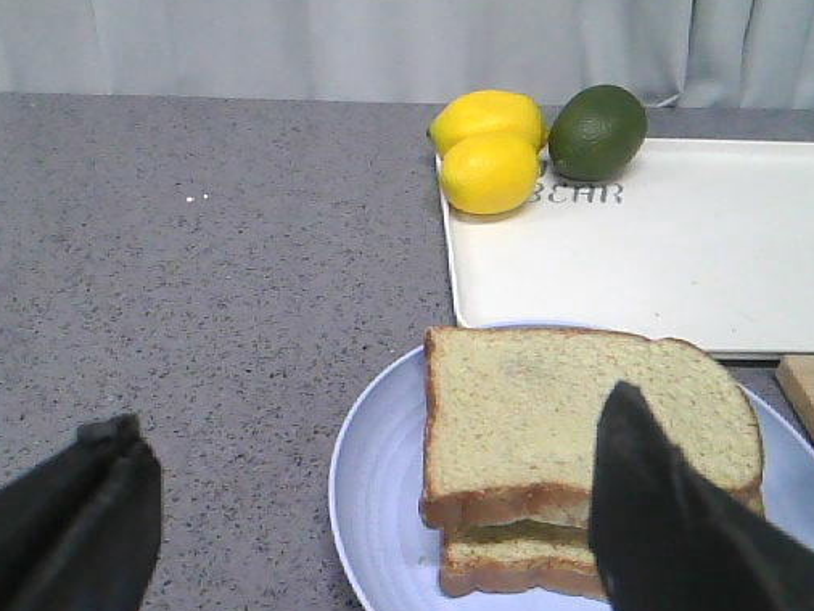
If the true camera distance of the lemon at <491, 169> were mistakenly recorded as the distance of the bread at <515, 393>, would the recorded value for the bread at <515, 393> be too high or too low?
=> too high
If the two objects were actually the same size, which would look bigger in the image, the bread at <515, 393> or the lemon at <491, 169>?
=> the bread
